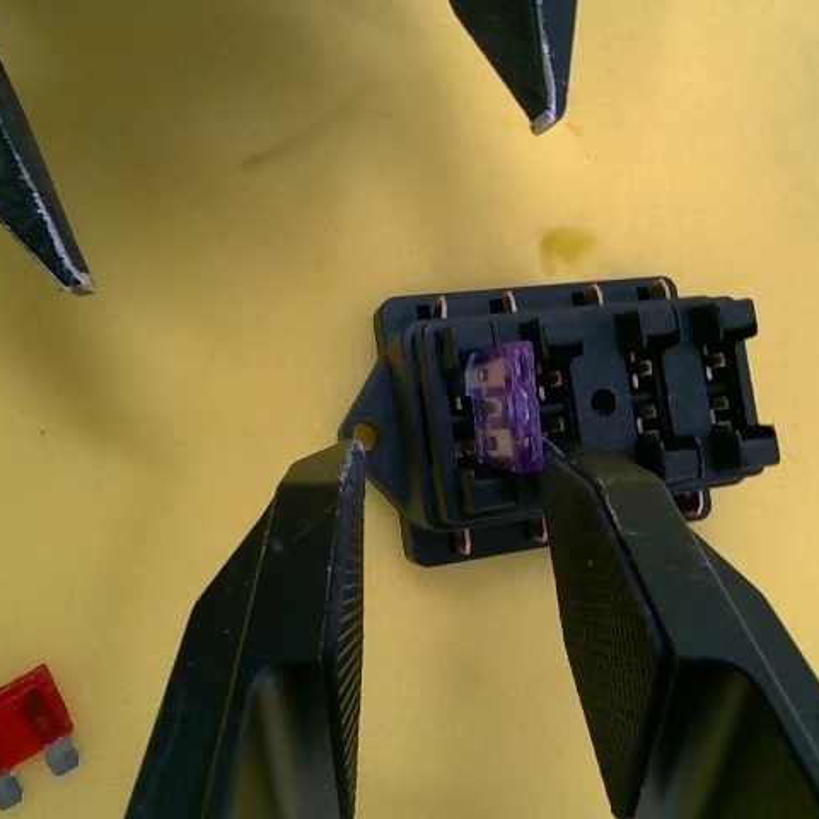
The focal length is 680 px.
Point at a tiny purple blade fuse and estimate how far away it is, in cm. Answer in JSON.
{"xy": [502, 406], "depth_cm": 11.5}
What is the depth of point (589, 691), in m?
0.08
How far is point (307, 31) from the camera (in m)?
0.14
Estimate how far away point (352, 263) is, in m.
0.14
